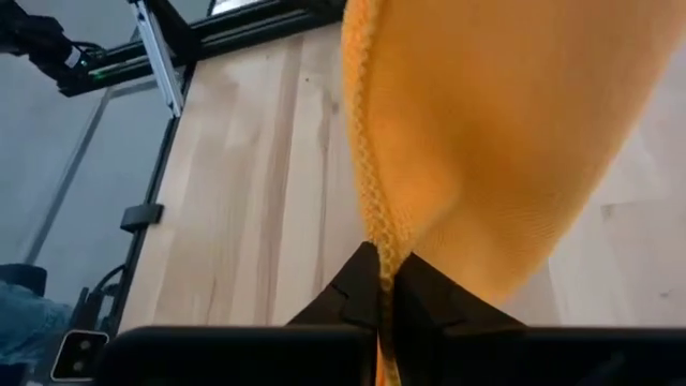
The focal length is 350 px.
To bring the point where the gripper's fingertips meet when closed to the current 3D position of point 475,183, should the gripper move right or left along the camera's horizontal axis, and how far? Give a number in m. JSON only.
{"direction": "right", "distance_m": 0.042}

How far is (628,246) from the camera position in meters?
0.259

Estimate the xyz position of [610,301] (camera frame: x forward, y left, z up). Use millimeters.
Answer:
(247, -192, -77)

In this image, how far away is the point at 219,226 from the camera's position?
38.7cm

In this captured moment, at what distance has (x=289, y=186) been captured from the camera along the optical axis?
1.257ft

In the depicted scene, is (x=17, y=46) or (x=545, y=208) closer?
(x=545, y=208)

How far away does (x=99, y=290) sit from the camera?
0.366 metres

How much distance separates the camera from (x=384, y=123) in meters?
0.110

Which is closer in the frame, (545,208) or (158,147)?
(545,208)

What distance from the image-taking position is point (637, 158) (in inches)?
11.24

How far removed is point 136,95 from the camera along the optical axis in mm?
557

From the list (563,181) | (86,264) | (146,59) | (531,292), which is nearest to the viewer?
(563,181)

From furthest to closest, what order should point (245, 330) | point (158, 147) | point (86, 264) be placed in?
point (158, 147), point (86, 264), point (245, 330)

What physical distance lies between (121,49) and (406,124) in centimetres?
65.6

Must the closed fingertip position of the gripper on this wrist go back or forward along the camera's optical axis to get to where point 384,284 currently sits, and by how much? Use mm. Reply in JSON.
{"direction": "back", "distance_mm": 22}

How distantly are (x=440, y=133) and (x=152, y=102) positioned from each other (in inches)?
21.24

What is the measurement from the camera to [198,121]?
481mm

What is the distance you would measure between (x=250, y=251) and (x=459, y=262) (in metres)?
0.266

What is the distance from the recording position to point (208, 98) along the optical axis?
49.8 cm

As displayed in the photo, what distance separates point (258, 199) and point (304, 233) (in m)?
0.074

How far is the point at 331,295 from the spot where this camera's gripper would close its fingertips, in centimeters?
4.2

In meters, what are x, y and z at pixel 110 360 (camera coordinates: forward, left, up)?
(0.035, 0.024, -0.017)

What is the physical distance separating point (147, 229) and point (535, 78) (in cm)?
43.7

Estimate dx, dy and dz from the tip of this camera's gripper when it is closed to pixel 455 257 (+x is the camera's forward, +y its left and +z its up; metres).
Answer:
(0.027, -0.033, -0.006)

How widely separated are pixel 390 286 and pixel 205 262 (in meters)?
0.331

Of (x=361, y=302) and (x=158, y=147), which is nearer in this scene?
(x=361, y=302)

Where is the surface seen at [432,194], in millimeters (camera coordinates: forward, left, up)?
(124, -31, 0)
